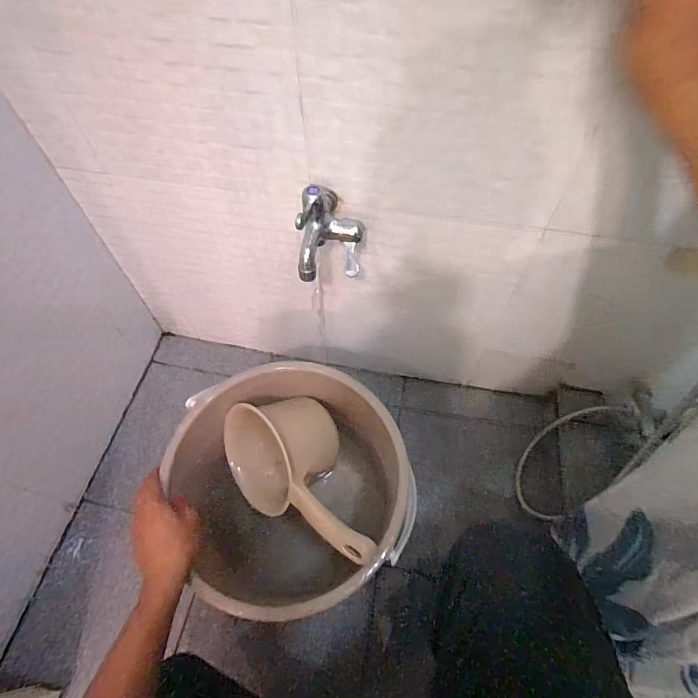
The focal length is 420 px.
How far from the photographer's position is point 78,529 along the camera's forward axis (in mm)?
708

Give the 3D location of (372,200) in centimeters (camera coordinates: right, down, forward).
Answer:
(2.9, -18.8, 52.7)

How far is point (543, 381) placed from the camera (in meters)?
0.770

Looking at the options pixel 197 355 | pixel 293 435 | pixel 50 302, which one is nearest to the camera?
pixel 293 435

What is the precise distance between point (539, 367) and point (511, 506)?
251mm

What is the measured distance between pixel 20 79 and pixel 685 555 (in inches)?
34.69

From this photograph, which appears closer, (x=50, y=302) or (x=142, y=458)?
(x=50, y=302)

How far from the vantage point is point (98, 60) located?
0.448 meters

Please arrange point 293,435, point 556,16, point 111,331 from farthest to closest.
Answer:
point 111,331
point 293,435
point 556,16

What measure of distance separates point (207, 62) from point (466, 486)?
748mm

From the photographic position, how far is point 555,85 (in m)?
0.379

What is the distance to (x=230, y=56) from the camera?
0.416 m

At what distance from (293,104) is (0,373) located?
49.8 cm

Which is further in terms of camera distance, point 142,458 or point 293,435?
point 142,458

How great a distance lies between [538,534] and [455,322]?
341 millimetres

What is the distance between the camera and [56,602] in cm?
66.5

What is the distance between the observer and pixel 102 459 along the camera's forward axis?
0.755 m

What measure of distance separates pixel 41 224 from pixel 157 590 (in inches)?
20.01

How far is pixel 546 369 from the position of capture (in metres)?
0.748

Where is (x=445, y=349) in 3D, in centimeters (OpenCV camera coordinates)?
(17.7, 0.1, 76.8)

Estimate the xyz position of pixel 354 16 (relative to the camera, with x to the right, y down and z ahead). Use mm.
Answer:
(5, -295, 370)

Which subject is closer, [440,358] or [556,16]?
[556,16]

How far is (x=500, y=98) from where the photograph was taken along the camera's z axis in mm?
396
